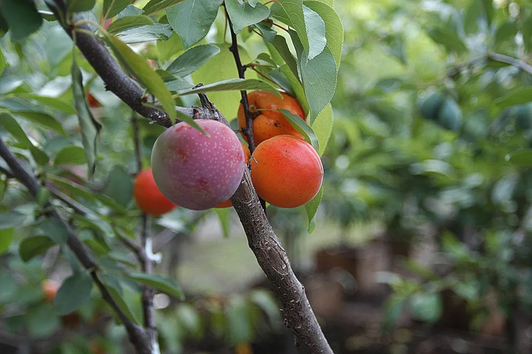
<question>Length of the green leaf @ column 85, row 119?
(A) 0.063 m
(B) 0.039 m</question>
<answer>(A)</answer>
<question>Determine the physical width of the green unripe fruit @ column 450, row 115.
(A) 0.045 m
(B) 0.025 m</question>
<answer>(A)</answer>
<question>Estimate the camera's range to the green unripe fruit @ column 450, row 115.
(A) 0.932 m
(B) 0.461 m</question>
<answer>(A)</answer>
